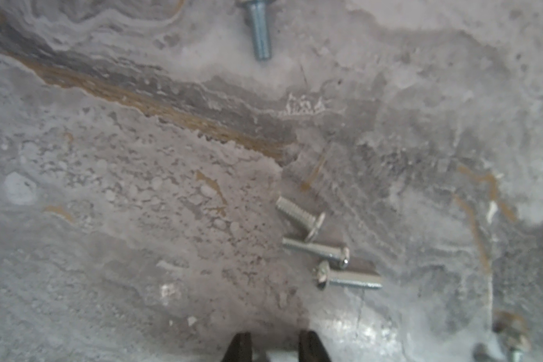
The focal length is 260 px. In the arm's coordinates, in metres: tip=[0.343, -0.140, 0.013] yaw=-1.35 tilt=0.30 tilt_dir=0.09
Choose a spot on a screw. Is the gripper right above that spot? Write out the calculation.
Screw: at (254, 2)
Going straight down, the gripper lands at: (274, 338)
Gap right in the image ≈ -0.005 m
Gap up in the image ≈ 0.104 m
Image right, in the arm's axes = (cos(yaw), sin(yaw)) = (cos(-1.35), sin(-1.35)) = (0.219, -0.976)
Image up, in the arm's axes = (-sin(yaw), cos(yaw)) = (0.976, 0.219)
Move = gap right · image right + gap up · image up = -0.005 · (0.219, -0.976) + 0.104 · (0.976, 0.219) = (0.100, 0.028) m
Target = tip + move = (0.343, -0.140) + (0.100, 0.028) = (0.443, -0.112) m
Length of the move = √(0.100² + 0.028²) = 0.104 m
Lined up (within 0.02 m)? 0.104 ≥ 0.02, so no
